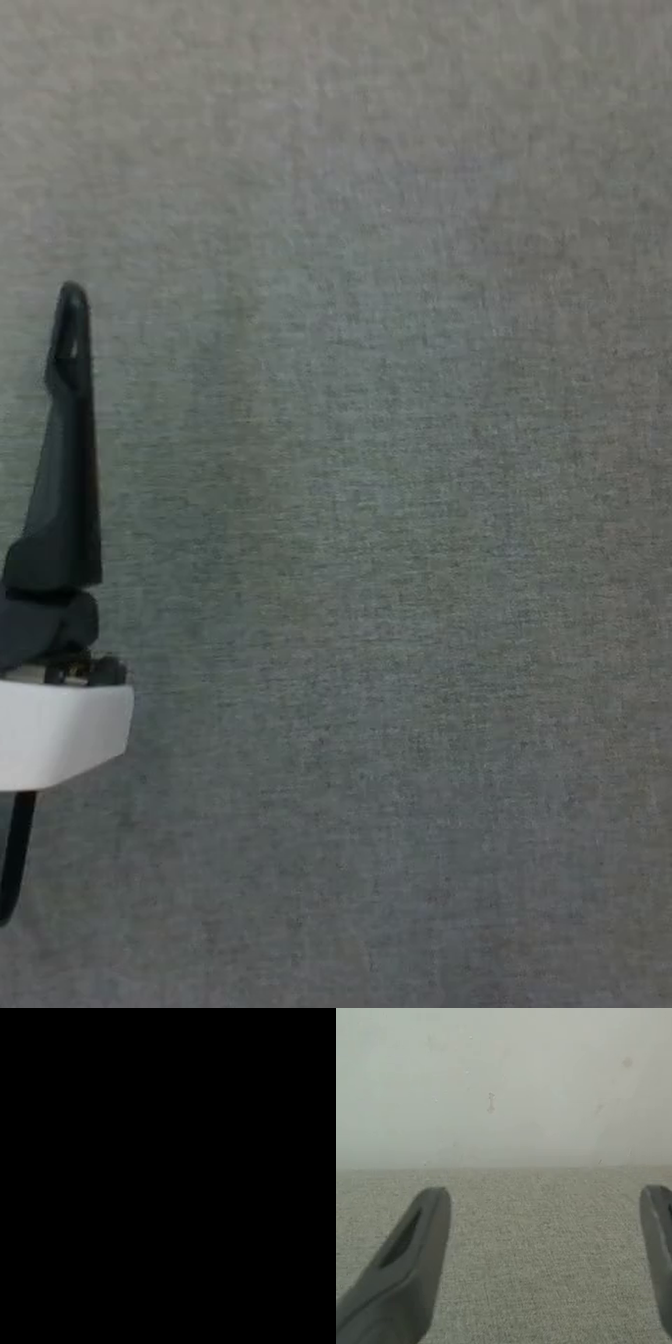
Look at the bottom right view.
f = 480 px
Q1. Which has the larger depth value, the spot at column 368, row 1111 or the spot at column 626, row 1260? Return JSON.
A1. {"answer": "spot at column 368, row 1111"}

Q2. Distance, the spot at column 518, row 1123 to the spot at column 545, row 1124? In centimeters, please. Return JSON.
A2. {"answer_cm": 2.6}

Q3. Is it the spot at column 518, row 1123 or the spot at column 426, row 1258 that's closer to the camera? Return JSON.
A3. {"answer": "spot at column 426, row 1258"}

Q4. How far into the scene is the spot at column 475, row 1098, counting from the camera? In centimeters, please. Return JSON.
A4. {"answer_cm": 43.8}

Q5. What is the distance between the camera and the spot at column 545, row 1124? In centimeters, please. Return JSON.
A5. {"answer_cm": 46.2}

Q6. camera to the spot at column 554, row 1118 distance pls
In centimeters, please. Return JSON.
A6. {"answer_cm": 45.9}

